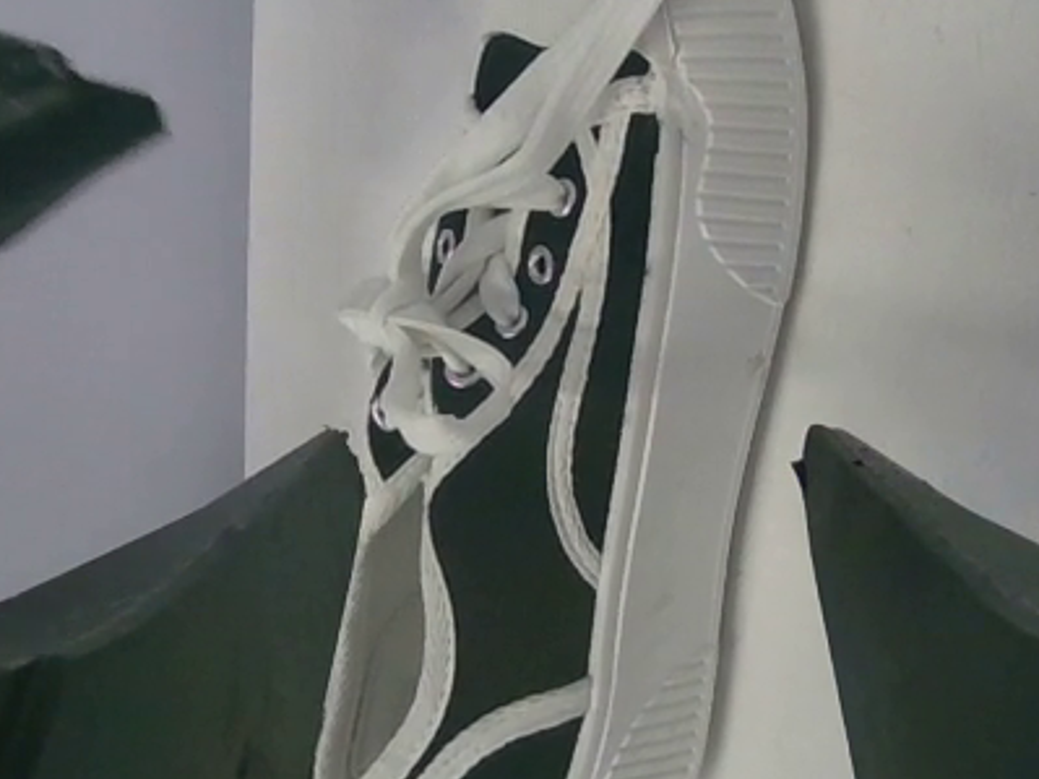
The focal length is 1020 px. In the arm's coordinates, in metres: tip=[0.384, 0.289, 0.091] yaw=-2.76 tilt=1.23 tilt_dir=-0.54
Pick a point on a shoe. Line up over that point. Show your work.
Shoe: pixel (568, 326)
Going straight down, the gripper lands at: (937, 421)
Error right in the image ≈ -0.058 m
Error up in the image ≈ 0.018 m
Image right, in the arm's axes = (cos(yaw), sin(yaw)) = (cos(-2.76), sin(-2.76)) = (-0.928, -0.372)
Image up, in the arm's axes = (-sin(yaw), cos(yaw)) = (0.372, -0.928)
Move = error right · image right + error up · image up = -0.058 · (-0.928, -0.372) + 0.018 · (0.372, -0.928) = (0.061, 0.005) m
Goal = tip + move = (0.384, 0.289) + (0.061, 0.005) = (0.445, 0.294) m
Length of the move = √(0.061² + 0.005²) = 0.061 m
Lined up to begin with (within 0.02 m)? 0.061 ≥ 0.02, so no
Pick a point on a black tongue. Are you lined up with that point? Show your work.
Black tongue: pixel (498, 58)
Going straight down, the gripper lands at: (937, 421)
Error right in the image ≈ -0.100 m
Error up in the image ≈ 0.082 m
Image right, in the arm's axes = (cos(yaw), sin(yaw)) = (cos(-2.76), sin(-2.76)) = (-0.928, -0.372)
Image up, in the arm's axes = (-sin(yaw), cos(yaw)) = (0.372, -0.928)
Move = error right · image right + error up · image up = -0.100 · (-0.928, -0.372) + 0.082 · (0.372, -0.928) = (0.123, -0.039) m
Goal = tip + move = (0.384, 0.289) + (0.123, -0.039) = (0.507, 0.250) m
Length of the move = √(0.123² + (-0.039)²) = 0.129 m
Lined up (within 0.02 m)? 0.129 ≥ 0.02, so no
